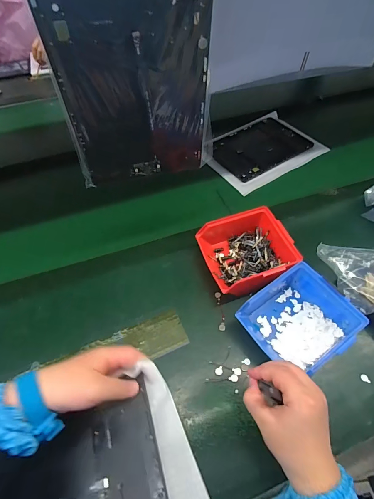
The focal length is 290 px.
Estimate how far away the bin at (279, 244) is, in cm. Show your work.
Edges: (208, 269), (284, 227)
Real size ≈ 14.9 cm
Size in the image = √((284 − 208)² + (269 − 227)²) = 87 px
Distance from the camera = focal length × real size / size in the image = 290 × 14.9 / 87 = 49.7 cm
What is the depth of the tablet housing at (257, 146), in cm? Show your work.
Edges: (213, 158), (313, 143)
Real size ≈ 25.1 cm
Size in the image = √((313 − 213)² + (158 − 143)²) = 101 px
Distance from the camera = focal length × real size / size in the image = 290 × 25.1 / 101 = 72.1 cm
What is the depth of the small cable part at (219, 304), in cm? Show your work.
Edges: (217, 291), (222, 332)
Real size ≈ 6.5 cm
Size in the image = √((222 − 217)² + (332 − 291)²) = 41 px
Distance from the camera = focal length × real size / size in the image = 290 × 6.5 / 41 = 46.0 cm
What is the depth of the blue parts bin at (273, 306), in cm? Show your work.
Edges: (266, 286), (336, 356)
Real size ≈ 14.6 cm
Size in the image = √((336 − 266)² + (356 − 286)²) = 99 px
Distance from the camera = focal length × real size / size in the image = 290 × 14.6 / 99 = 42.8 cm
